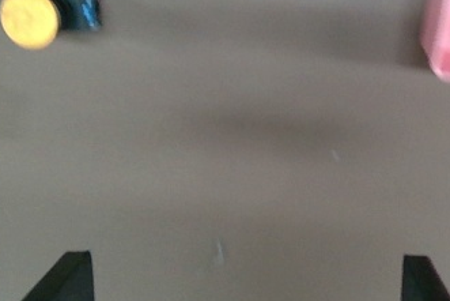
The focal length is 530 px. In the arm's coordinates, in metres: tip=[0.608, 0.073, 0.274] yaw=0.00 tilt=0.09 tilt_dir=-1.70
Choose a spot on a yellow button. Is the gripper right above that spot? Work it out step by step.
Yellow button: pixel (29, 14)
Going straight down, the gripper lands at: (275, 79)
Error right in the image: about -0.158 m
Error up in the image: about 0.063 m
Image right, in the arm's axes = (cos(yaw), sin(yaw)) = (cos(0.00), sin(0.00)) = (1.000, 0.000)
Image up, in the arm's axes = (-sin(yaw), cos(yaw)) = (0.000, 1.000)
Move = error right * image right + error up * image up = -0.158 * (1.000, 0.000) + 0.063 * (0.000, 1.000) = (-0.158, 0.063) m
Target = tip + move = (0.608, 0.073) + (-0.158, 0.063) = (0.450, 0.136) m
Length of the move = sqrt((-0.158)^2 + 0.063^2) = 0.170 m
Lined up (within 0.02 m)? 0.170 >= 0.02, so no
